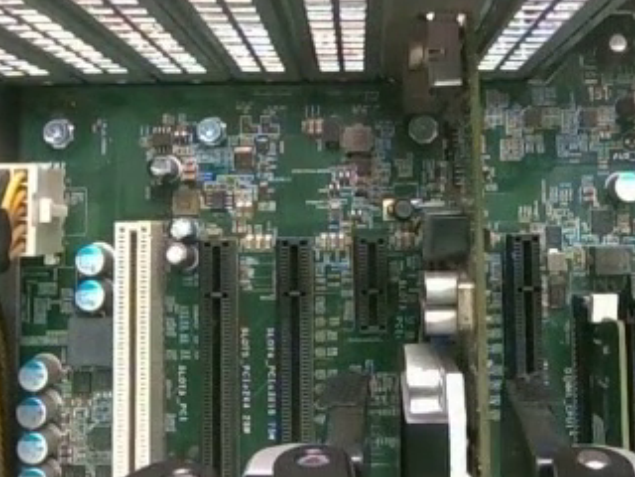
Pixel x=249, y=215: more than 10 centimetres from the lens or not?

yes

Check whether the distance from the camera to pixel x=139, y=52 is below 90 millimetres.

no

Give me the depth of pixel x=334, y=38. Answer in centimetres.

~17.0 centimetres

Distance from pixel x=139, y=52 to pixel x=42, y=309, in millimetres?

~81 millimetres

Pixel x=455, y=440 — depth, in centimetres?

~15.1 centimetres

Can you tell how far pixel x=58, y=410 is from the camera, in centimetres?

~22.3 centimetres

